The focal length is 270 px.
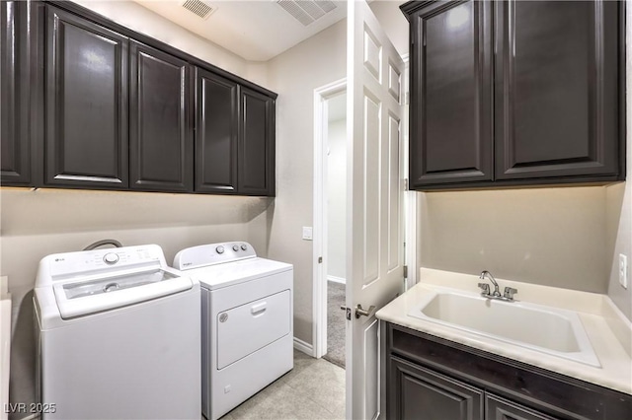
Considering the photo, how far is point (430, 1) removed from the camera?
1.39 m

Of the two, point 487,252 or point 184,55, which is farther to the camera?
point 184,55

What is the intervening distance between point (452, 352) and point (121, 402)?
1506 millimetres

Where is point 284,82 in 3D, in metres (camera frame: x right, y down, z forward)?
(-0.30, -1.24, 2.59)

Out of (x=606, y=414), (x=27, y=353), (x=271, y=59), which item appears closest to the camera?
(x=606, y=414)

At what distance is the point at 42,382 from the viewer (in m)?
1.07

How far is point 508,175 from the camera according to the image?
3.97 ft

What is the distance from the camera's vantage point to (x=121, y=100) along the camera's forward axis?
164 cm

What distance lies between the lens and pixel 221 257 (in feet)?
7.34

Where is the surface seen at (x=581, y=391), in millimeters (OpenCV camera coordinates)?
(846, 581, 851)

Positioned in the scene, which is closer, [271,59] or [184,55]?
[184,55]

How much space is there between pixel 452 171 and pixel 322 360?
192 centimetres

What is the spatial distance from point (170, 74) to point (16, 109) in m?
0.85

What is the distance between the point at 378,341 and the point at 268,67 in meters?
2.70

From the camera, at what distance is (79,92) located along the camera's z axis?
1.48 meters

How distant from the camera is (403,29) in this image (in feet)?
6.00

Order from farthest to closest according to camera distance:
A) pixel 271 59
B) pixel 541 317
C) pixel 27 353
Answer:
pixel 271 59 > pixel 27 353 > pixel 541 317

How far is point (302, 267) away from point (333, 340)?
84 cm

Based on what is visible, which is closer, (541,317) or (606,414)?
(606,414)

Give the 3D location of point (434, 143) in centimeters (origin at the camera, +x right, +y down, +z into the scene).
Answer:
(63, -35, 140)

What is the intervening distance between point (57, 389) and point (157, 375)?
39cm

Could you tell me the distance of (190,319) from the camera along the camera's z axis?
1.52m

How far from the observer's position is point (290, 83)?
8.34 ft
